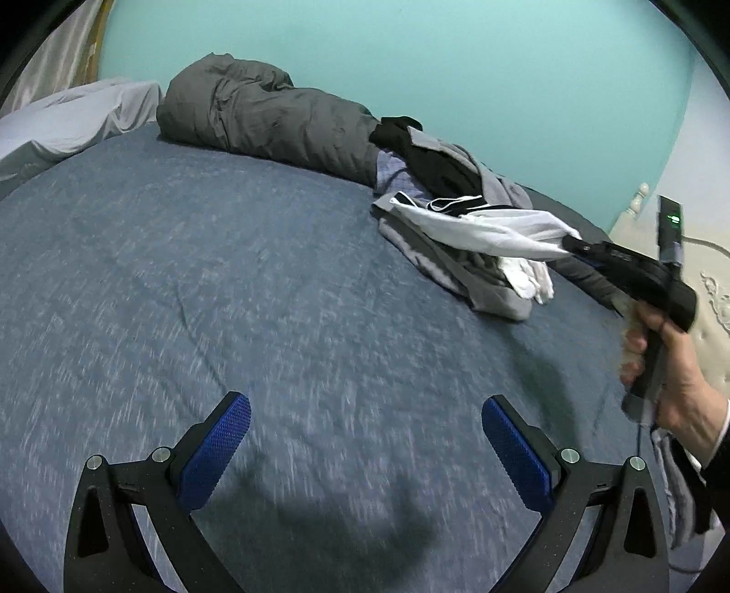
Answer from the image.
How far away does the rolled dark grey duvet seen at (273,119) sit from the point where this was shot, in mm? 526 mm
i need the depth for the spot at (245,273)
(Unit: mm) 313 mm
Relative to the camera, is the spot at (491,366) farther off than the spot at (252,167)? Nope
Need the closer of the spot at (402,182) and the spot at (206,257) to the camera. The spot at (206,257)
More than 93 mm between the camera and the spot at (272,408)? Yep
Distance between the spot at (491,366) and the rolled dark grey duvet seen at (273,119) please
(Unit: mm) 674 mm
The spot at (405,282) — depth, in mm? 420 mm
